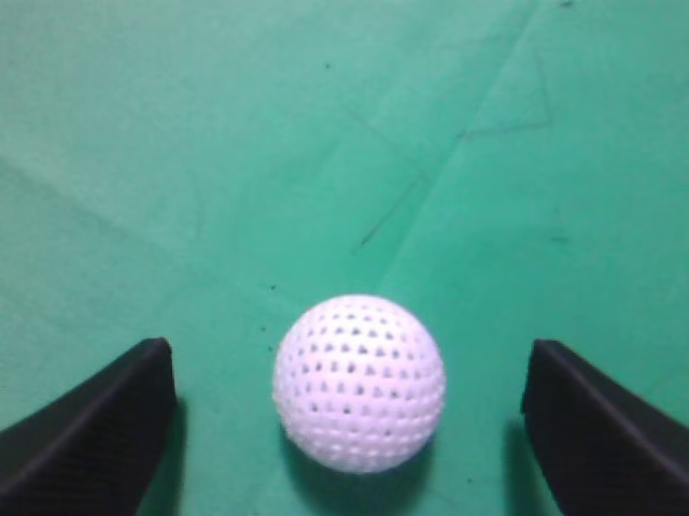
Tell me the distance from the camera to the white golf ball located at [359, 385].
around 4.2 in
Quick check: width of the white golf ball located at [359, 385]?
around 1.5 in
